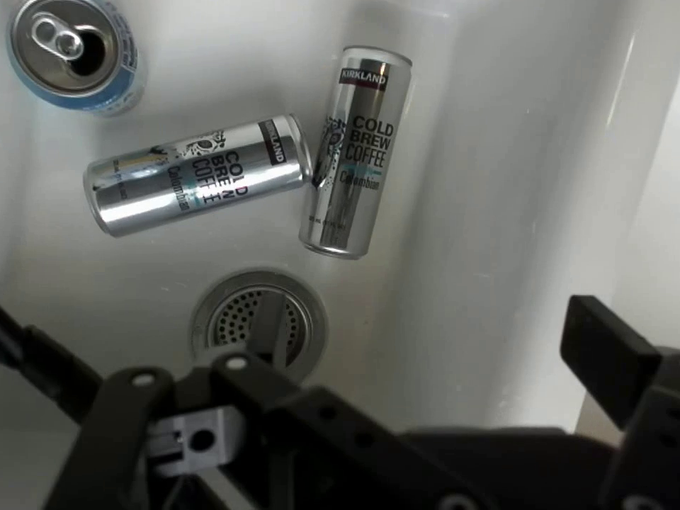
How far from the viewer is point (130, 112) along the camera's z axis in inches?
15.49

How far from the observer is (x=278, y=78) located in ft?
1.35

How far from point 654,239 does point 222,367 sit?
1.786 feet

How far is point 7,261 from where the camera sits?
385mm

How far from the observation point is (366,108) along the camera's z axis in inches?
15.25

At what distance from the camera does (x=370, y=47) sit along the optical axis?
38.8 cm

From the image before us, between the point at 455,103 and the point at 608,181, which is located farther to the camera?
the point at 455,103

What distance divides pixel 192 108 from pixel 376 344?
0.25 metres

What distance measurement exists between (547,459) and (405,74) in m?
0.34

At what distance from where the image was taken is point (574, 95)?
301mm

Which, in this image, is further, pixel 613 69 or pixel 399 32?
pixel 399 32

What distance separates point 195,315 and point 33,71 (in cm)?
21.5

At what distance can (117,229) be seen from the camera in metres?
0.37

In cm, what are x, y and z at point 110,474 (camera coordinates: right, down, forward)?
(-3.6, 3.5, 8.1)

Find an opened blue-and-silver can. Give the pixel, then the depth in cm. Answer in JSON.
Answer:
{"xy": [73, 49], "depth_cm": 28.2}

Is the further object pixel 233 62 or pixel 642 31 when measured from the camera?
pixel 233 62

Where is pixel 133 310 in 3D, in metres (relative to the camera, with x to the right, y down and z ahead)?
(-0.169, 0.046, 0.419)

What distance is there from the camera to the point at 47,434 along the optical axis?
16.93 inches
